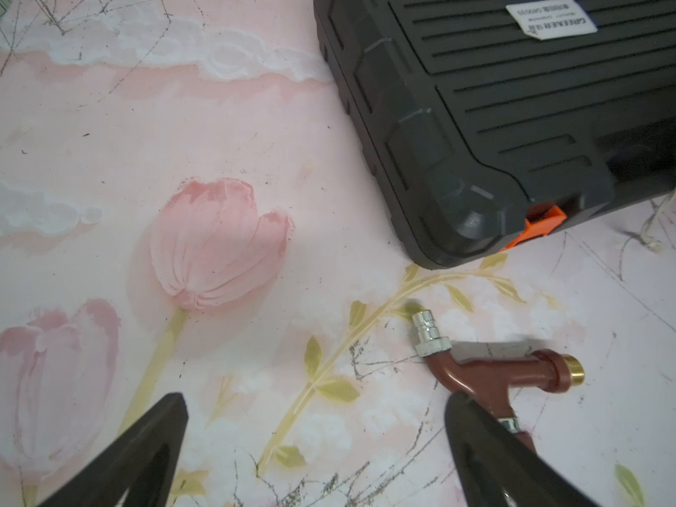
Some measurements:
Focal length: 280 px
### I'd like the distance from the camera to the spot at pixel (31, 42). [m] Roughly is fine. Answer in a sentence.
From the viewpoint of this photo, the spot at pixel (31, 42) is 0.26 metres away.

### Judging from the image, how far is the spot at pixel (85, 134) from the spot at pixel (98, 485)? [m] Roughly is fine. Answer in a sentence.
The spot at pixel (98, 485) lies at a distance from the spot at pixel (85, 134) of about 0.29 metres.

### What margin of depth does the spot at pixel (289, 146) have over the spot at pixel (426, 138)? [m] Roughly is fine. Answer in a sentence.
The camera's distance to the spot at pixel (289, 146) is greater than its distance to the spot at pixel (426, 138) by 0.07 metres.

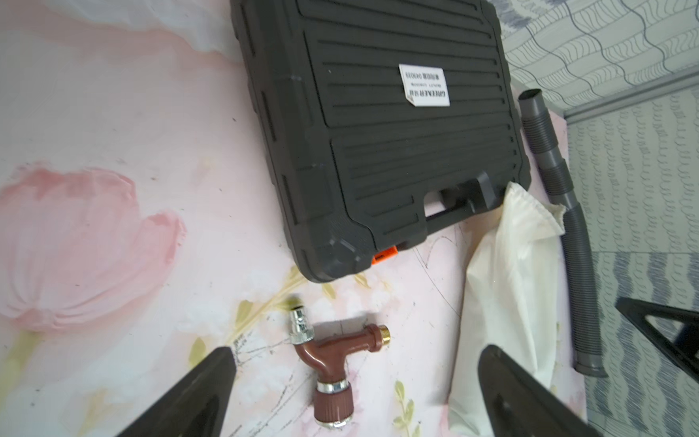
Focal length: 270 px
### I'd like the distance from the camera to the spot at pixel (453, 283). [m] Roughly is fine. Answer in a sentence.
From the viewpoint of this photo, the spot at pixel (453, 283) is 0.40 metres away.

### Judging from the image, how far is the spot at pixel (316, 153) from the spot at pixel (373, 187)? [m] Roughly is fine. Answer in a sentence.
The spot at pixel (373, 187) lies at a distance from the spot at pixel (316, 153) of about 0.06 metres.

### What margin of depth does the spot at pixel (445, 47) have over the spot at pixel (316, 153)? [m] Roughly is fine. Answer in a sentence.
The camera's distance to the spot at pixel (445, 47) is greater than its distance to the spot at pixel (316, 153) by 0.10 metres.

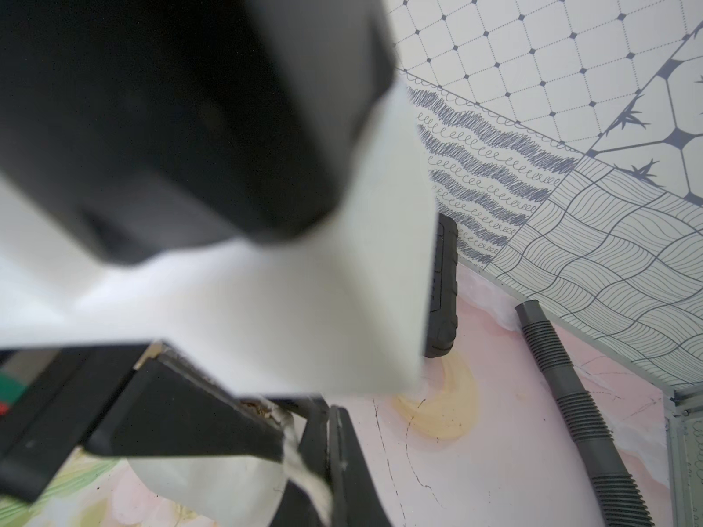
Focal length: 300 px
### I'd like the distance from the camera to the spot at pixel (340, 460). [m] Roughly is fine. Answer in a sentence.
From the viewpoint of this photo, the spot at pixel (340, 460) is 0.07 metres away.

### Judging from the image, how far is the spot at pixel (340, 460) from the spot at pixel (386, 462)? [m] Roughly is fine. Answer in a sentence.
The spot at pixel (386, 462) lies at a distance from the spot at pixel (340, 460) of about 0.40 metres.

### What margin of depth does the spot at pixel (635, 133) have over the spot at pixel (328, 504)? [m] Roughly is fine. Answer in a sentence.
The camera's distance to the spot at pixel (635, 133) is greater than its distance to the spot at pixel (328, 504) by 0.37 metres.

